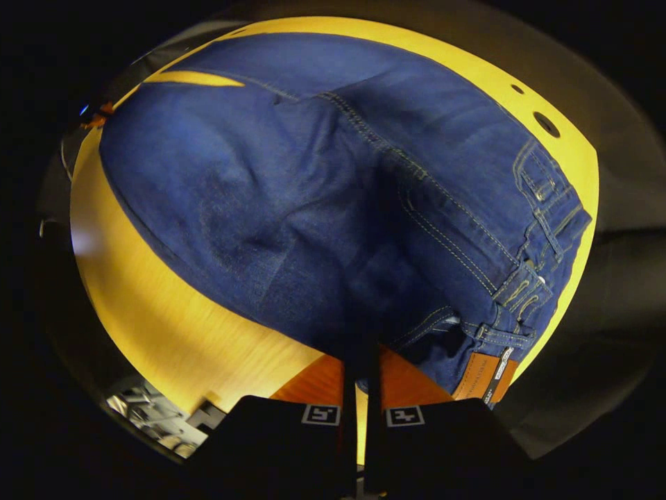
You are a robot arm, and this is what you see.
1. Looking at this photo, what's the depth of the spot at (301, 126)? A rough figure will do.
roughly 14 centimeters
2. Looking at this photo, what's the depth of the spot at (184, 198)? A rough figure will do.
roughly 14 centimeters
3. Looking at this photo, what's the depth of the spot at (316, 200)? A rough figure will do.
roughly 14 centimeters
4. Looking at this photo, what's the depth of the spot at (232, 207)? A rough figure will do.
roughly 14 centimeters
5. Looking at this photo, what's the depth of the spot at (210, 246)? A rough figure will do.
roughly 14 centimeters
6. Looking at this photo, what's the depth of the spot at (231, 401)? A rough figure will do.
roughly 15 centimeters
